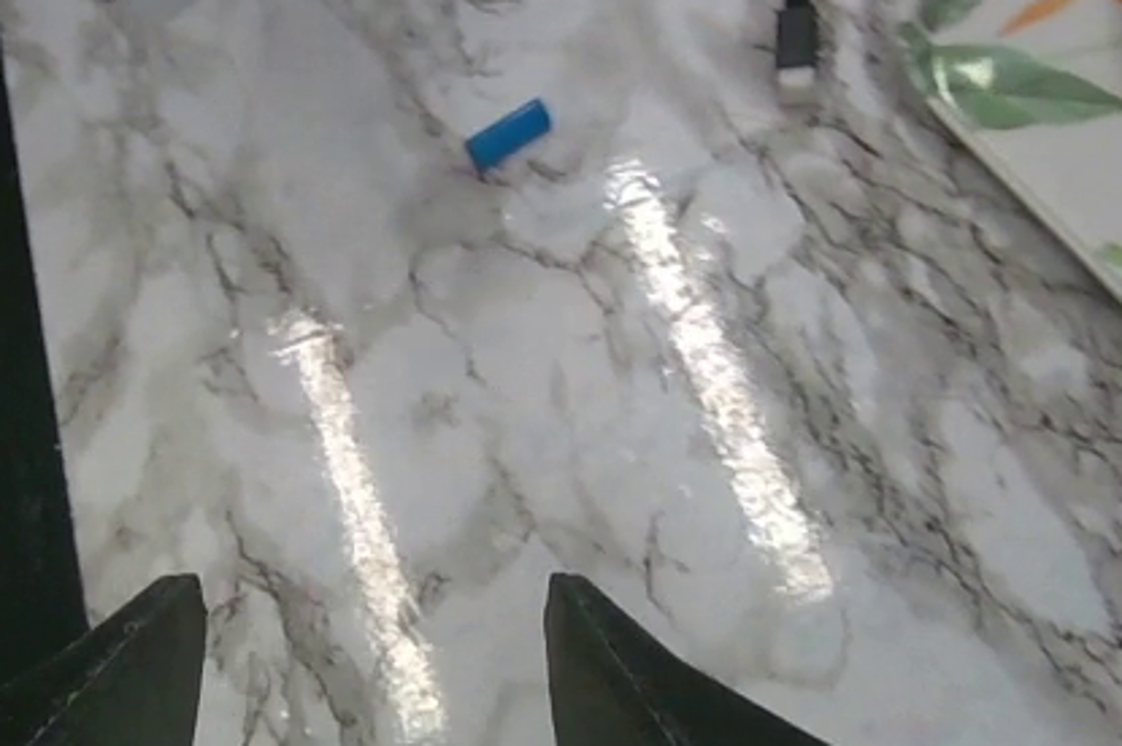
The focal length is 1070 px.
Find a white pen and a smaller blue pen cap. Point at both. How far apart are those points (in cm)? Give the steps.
White pen: pixel (796, 25), depth ≈ 34.6 cm
Smaller blue pen cap: pixel (525, 125), depth ≈ 37.1 cm
Difference across the image ≈ 9.0 cm
Depth difference = 37.1 − 34.6 = 2.5 cm
Straight-line distance = √(difference across the image² + depth difference²) = √(9.0² + 2.5²) = 9.3 cm
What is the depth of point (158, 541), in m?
0.375
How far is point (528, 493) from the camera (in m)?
0.341
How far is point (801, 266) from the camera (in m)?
0.336
